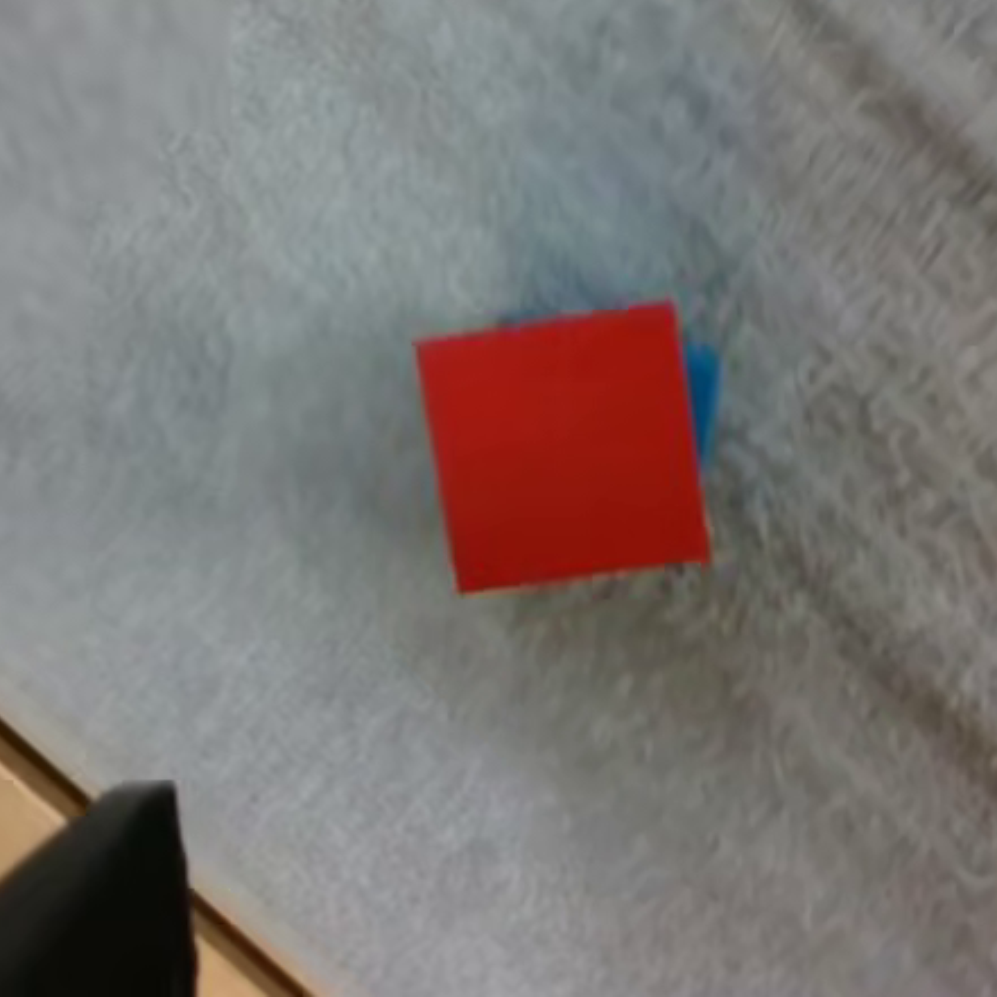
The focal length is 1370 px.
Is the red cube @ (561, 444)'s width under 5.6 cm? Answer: Yep.
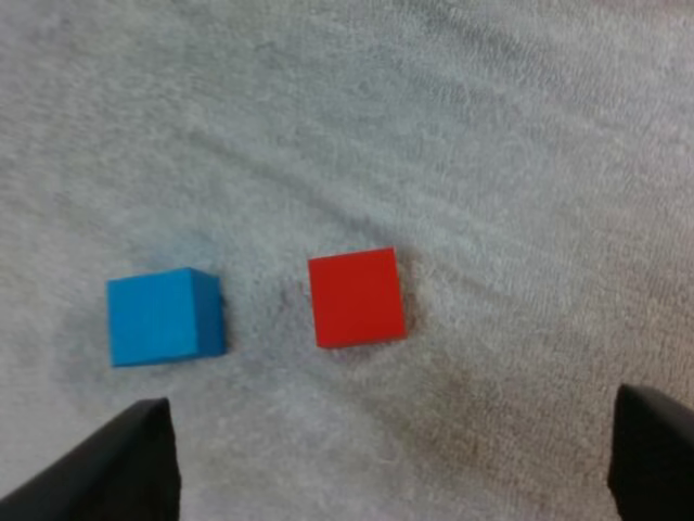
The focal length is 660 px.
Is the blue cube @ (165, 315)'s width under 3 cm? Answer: Nope.
